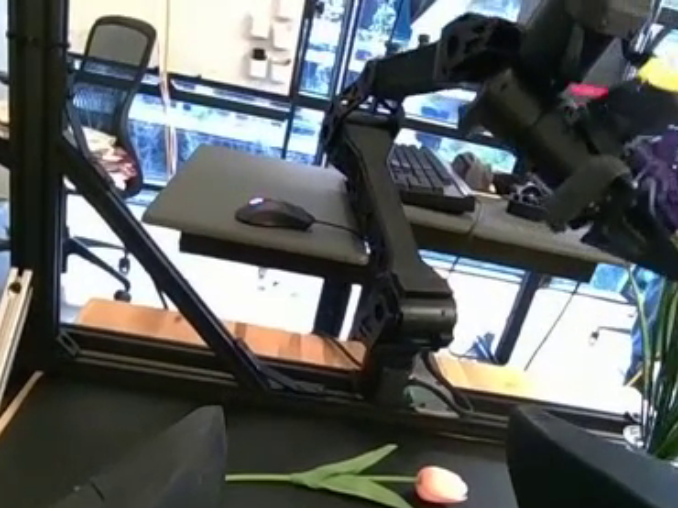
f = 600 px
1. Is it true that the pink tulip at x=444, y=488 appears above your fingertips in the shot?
No.
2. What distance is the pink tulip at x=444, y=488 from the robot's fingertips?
Around 44.8 centimeters, I'd say.
